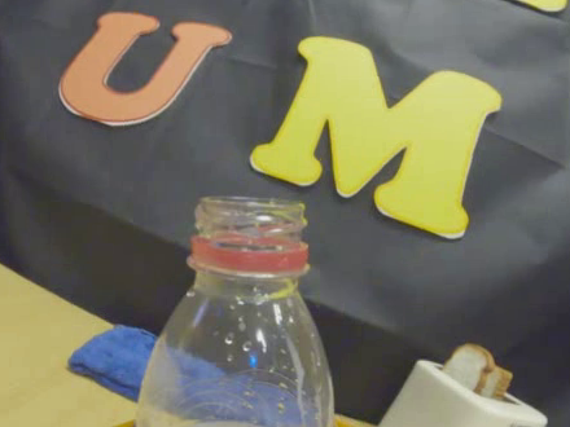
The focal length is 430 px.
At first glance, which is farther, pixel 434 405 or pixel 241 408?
pixel 434 405

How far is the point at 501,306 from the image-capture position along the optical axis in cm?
58.0

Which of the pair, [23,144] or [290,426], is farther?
[23,144]

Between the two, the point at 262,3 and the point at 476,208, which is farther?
the point at 262,3

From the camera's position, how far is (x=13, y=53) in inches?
32.49

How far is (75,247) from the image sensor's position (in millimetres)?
712

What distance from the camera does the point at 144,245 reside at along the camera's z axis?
683mm

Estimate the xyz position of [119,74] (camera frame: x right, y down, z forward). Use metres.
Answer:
(-0.345, -0.347, 0.799)

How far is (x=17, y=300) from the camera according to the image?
22.49 inches

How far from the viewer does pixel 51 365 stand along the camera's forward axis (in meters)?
0.417

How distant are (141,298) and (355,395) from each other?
1.362ft

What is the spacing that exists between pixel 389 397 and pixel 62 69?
3.384 ft

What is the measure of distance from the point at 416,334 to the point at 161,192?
50.3 cm

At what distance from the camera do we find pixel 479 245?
23.71 inches

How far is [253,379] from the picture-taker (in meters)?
0.101

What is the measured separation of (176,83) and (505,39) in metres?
0.671

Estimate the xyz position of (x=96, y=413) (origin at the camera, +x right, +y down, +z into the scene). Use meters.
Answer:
(-0.194, 0.238, 0.356)
